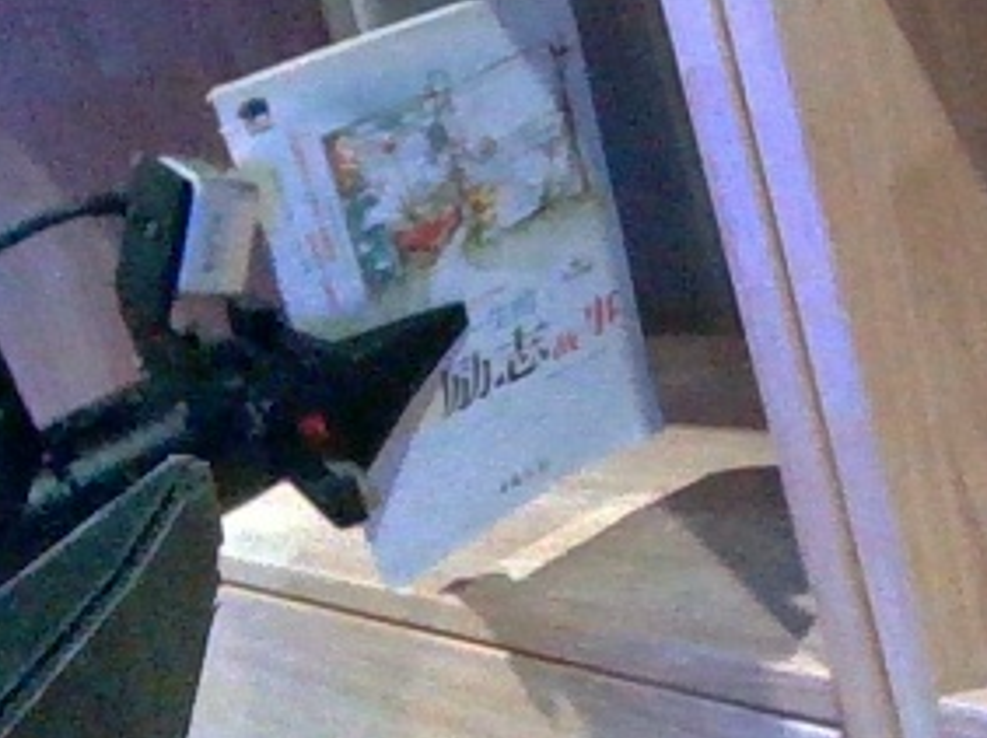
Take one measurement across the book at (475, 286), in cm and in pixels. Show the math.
Real size ≈ 18.1 cm
Edges: (382, 30), (547, 484)
Apparent size = √((547 - 382)² + (484 - 30)²) = 483 px
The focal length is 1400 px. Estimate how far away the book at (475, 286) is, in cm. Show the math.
Depth = focal length · real size / apparent size = 1400 · 18.1 / 483 = 52.5 cm
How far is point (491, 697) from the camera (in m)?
0.57
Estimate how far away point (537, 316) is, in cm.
52.5
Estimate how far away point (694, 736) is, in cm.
49.7
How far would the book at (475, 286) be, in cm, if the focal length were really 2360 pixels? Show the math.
Depth = focal length · real size / apparent size = 2360 · 18.1 / 483 = 88.4 cm
